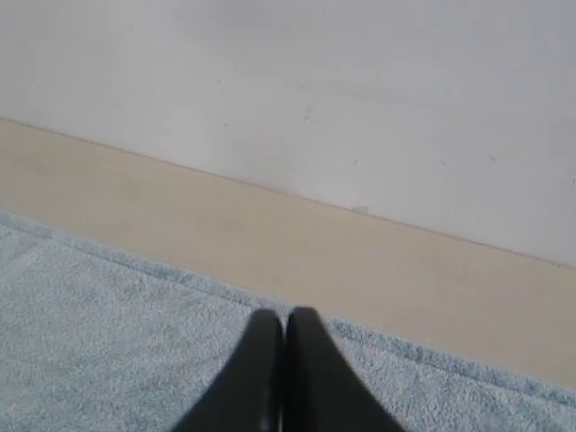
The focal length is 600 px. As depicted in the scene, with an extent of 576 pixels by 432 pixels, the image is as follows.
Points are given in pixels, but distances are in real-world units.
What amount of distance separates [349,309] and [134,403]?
0.680 ft

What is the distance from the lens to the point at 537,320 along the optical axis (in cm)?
56.7

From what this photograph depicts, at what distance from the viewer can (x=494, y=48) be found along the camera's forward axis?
1.795ft

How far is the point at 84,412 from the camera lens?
1.530 ft

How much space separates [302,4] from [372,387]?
36.8 centimetres

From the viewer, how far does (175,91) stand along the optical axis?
72.6 cm

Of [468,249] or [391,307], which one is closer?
[391,307]

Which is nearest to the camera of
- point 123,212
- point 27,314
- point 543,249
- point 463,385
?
point 463,385

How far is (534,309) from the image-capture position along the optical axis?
1.904 feet

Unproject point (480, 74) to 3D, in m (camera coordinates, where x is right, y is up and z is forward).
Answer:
(0.181, 0.133, 0.566)

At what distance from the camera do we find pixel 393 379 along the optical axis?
50.2 cm

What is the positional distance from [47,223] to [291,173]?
280 mm

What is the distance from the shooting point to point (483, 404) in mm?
483

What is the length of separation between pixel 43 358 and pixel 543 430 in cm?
39.7

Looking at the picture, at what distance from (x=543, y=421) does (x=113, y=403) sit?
1.074ft

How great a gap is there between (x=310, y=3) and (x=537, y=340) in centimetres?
38.2

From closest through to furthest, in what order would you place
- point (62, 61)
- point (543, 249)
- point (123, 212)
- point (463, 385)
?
1. point (463, 385)
2. point (543, 249)
3. point (123, 212)
4. point (62, 61)

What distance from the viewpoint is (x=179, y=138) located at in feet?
2.502

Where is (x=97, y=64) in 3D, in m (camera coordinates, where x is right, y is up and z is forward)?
(-0.238, 0.190, 0.753)

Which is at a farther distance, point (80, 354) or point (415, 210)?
point (415, 210)

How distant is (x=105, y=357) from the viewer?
51.2cm

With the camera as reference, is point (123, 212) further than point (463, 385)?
Yes

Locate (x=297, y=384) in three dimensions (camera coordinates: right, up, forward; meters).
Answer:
(0.001, -0.026, 0.093)
